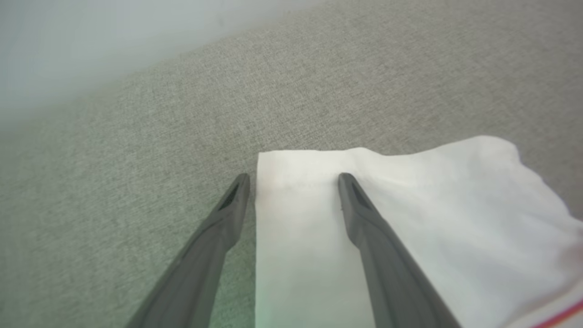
(1) Guess how far pixel (68, 264) is from the lens. Report lengths in inches. No need to be exact.
Solution: Approximately 4 inches
(2) Pixel (287, 259) to pixel (68, 264), how far (inches)? No need to be exact.
Solution: Approximately 4 inches
(3) Estimate the distance that separates pixel (221, 32) and pixel (322, 265). Report lengths in inches. No need to be exact.
Solution: Approximately 12 inches
(4) In terms of distance to the camera, which is greater: pixel (186, 36) or pixel (274, 201)?
Solution: Pixel (186, 36)
(5) What's the distance from my viewpoint to pixel (322, 265) (inches)? No need to be exact.
Solution: Approximately 4 inches
(6) How far are pixel (132, 228) and pixel (186, 36) from each other (inches)? No need to be exact.
Solution: Approximately 10 inches
